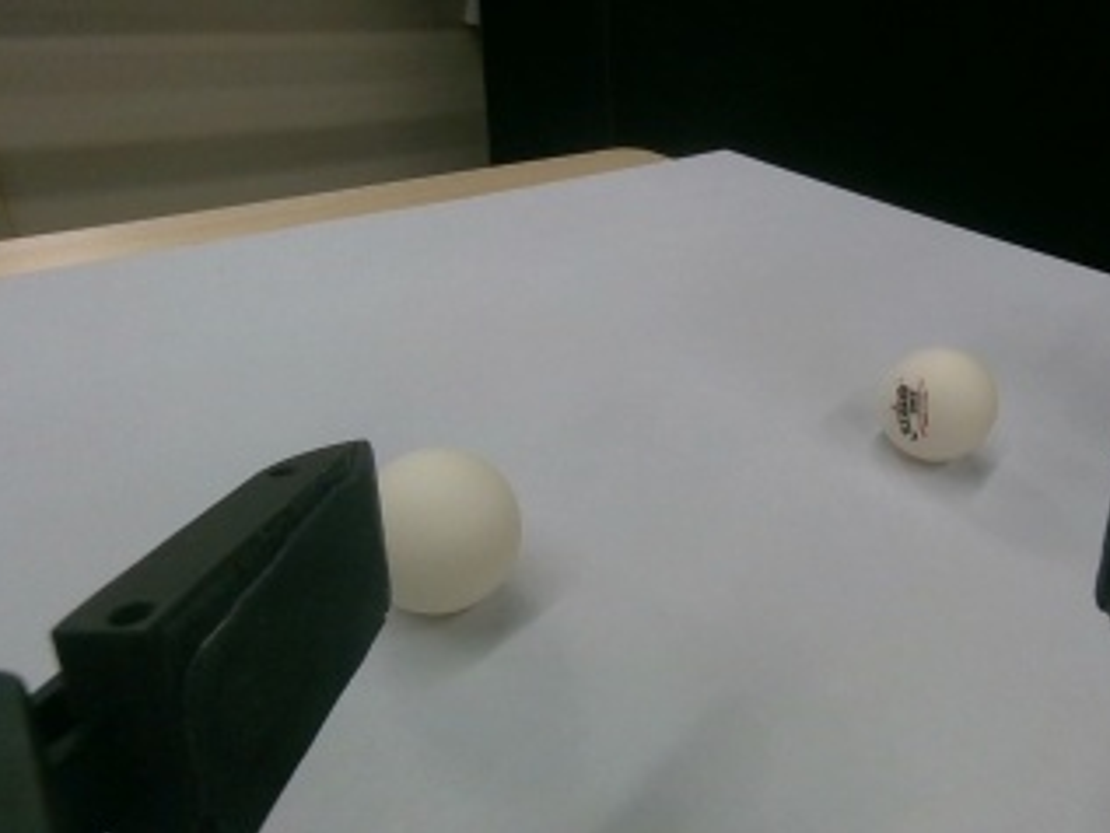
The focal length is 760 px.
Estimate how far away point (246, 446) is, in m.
0.236
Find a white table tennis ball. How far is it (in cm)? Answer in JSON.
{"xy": [449, 512], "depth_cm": 17.1}
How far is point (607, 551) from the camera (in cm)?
21.5
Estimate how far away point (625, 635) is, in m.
0.191
